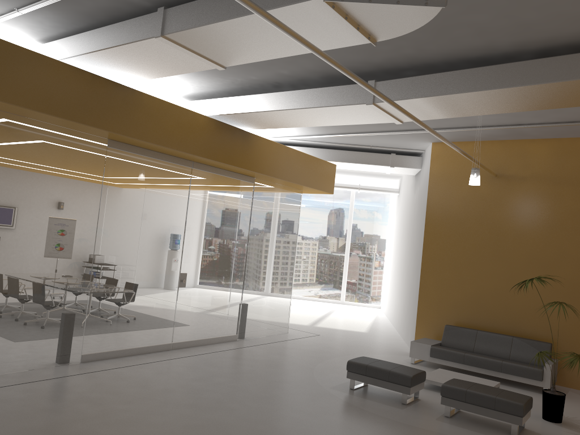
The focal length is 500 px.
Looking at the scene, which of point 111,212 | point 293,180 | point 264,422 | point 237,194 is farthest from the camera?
point 293,180

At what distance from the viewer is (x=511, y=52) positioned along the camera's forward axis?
5.88 metres

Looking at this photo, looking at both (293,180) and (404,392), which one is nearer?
(404,392)

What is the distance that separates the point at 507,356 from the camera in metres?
9.03

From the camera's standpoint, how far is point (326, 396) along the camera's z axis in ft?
22.5

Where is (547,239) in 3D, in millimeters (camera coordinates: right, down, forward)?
(4783, 404, 9313)

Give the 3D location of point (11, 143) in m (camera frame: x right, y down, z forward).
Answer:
(-3.50, -0.93, 6.31)

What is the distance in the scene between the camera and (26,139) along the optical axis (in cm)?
646

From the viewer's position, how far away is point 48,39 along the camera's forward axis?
701cm

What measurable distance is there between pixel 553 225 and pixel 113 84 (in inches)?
312

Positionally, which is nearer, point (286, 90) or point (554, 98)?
point (554, 98)

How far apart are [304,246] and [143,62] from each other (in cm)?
1323

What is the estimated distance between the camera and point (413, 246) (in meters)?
12.0

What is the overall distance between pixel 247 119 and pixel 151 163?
1.77 meters

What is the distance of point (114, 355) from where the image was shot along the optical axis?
25.3ft

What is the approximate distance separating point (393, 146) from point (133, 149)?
619 centimetres

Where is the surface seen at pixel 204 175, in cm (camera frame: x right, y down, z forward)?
(-155, -76, 906)

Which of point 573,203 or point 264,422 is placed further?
point 573,203

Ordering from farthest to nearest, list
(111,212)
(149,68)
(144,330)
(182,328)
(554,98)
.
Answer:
(182,328), (144,330), (111,212), (149,68), (554,98)

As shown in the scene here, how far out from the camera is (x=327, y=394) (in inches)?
274

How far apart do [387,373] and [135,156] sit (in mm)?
4961

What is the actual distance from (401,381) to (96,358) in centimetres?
444

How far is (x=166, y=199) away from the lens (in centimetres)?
839
